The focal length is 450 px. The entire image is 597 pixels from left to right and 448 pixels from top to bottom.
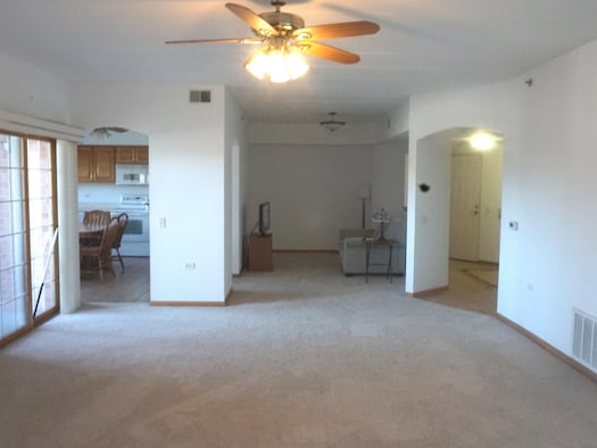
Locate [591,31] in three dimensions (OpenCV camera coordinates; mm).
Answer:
(2236, -1469, 3380)

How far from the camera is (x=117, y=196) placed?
9.32 metres

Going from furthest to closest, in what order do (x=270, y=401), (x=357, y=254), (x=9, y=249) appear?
(x=357, y=254) → (x=9, y=249) → (x=270, y=401)

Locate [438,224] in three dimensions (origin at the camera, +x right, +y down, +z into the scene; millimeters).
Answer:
(1989, 7, 6393)

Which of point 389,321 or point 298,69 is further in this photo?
point 389,321

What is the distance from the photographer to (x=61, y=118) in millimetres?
5311

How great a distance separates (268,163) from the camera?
10.1 meters

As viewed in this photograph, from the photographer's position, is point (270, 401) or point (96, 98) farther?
point (96, 98)

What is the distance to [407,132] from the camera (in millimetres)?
6613

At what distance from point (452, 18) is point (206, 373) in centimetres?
330

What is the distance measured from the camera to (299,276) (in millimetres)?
7450

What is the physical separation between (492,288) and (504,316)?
1.67 meters

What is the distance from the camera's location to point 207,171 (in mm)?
5578

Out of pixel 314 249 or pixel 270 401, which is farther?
pixel 314 249

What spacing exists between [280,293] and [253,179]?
14.4 feet

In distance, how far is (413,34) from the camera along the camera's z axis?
3502mm

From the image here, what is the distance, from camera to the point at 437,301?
595 centimetres

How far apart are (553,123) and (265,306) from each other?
375 cm

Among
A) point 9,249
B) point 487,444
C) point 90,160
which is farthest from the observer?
point 90,160

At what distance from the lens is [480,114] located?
5274 millimetres

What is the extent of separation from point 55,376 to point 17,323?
1.35 meters

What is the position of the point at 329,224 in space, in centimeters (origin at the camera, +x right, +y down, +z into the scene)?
(69, 1, 1018)

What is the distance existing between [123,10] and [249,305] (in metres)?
3.68
